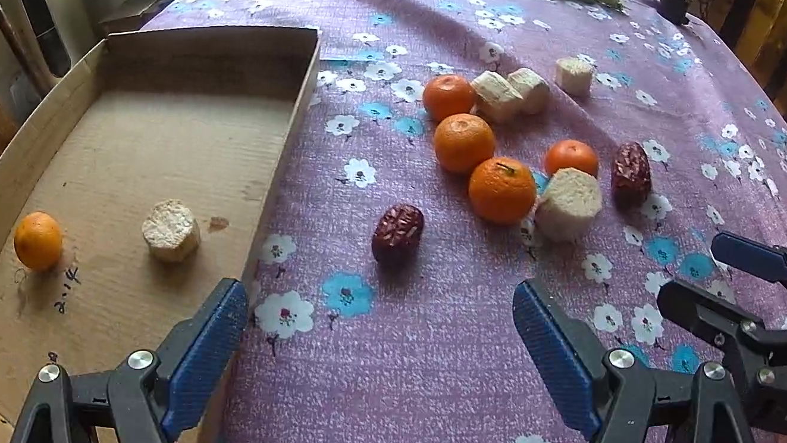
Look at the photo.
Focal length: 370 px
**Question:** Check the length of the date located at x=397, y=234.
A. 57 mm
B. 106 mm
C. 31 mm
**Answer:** C.

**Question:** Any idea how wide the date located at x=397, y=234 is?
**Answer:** 22 mm

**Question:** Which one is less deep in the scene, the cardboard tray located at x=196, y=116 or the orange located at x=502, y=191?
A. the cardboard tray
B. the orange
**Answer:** B.

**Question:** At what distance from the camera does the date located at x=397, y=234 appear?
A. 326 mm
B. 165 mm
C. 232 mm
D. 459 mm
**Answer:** B.

